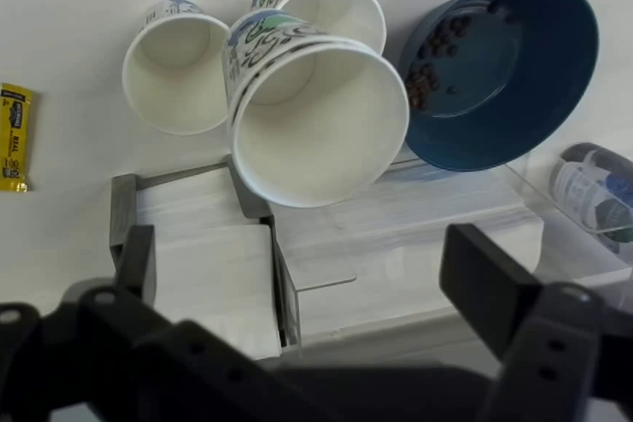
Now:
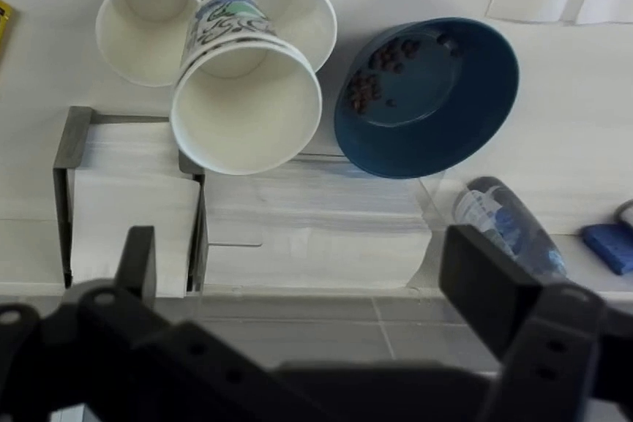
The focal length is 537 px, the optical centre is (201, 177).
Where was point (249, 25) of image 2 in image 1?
[297, 33]
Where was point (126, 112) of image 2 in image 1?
[171, 170]
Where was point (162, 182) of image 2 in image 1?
[226, 234]
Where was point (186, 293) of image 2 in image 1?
[281, 349]
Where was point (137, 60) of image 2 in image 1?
[174, 110]
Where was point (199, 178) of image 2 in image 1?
[267, 220]
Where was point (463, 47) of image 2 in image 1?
[519, 9]
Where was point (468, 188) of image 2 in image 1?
[564, 160]
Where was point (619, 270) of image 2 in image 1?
out of view
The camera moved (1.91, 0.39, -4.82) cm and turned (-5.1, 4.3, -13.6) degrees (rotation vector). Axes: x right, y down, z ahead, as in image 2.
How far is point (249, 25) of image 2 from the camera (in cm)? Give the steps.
In image 1: (297, 33)
Lens distortion: small
With the camera's turn undone = (297, 33) rotated by (5.1, -4.3, 13.6) degrees = (295, 6)
Parallax in x = 295 - 249 = 46 px
Pixels from centre = 295 - 201 = 94 px
Depth = (focal length * move right - pixels from centre * move ahead) / parallax = (537 * 1.91 - 94 * (-4.82)) / 46 = (1025.67 - (-453.08)) / 46 = 1478.75 / 46 = 32.1 cm
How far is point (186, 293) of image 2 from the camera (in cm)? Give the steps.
In image 1: (281, 349)
Lens distortion: small
With the camera's turn undone = (281, 349) rotated by (5.1, -4.3, 13.6) degrees = (203, 306)
Parallax in x = 203 - 186 = 17 px
Pixels from centre = 203 - 201 = 2 px
Depth = (focal length * move right - pixels from centre * move ahead) / parallax = (537 * 1.91 - 2 * (-4.82)) / 17 = (1025.67 - (-9.64)) / 17 = 1035.31 / 17 = 60.9 cm
